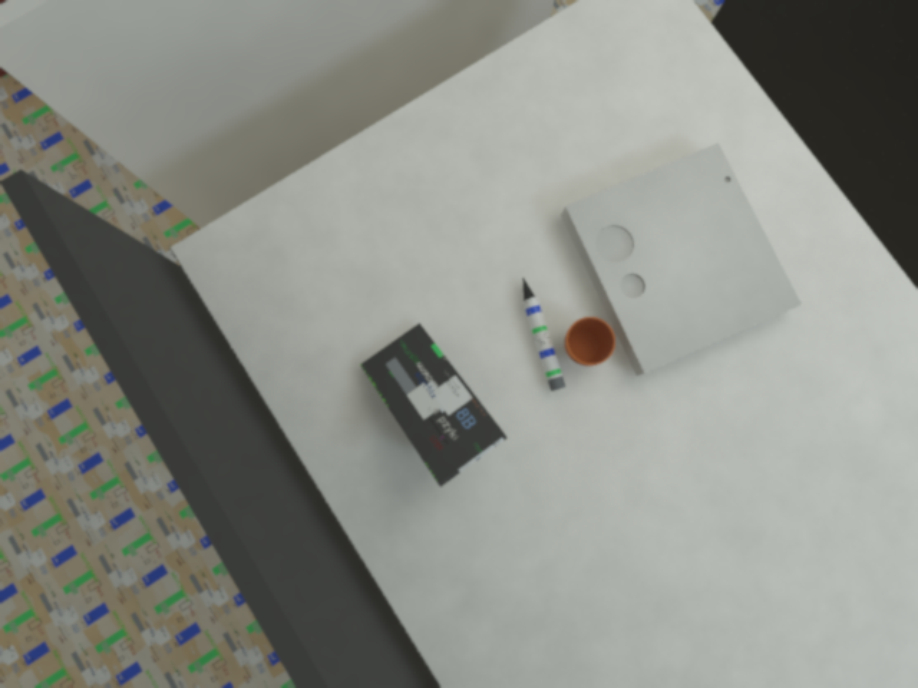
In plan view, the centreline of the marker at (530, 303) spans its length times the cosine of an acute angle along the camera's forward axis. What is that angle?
21°
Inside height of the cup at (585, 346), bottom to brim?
4.0 centimetres
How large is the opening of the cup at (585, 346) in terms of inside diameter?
5.0 centimetres
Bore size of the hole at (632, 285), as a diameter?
2.9 centimetres
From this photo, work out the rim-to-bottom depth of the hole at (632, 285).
0.7 centimetres
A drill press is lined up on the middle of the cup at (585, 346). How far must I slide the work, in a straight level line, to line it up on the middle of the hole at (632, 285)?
8.4 centimetres
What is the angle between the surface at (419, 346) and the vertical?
65°
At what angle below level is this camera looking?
82°
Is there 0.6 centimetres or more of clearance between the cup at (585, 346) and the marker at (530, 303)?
Yes
